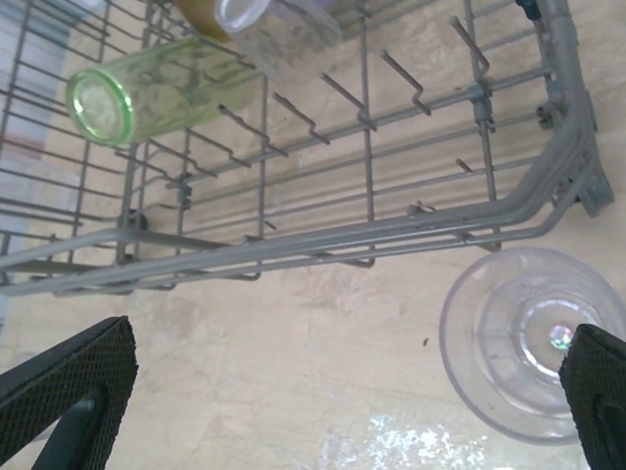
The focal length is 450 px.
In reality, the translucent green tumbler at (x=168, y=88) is 3 in wide.
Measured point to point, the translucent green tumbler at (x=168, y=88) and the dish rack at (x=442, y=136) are 9 in apart.
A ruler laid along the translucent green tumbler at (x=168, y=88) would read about 6 in.
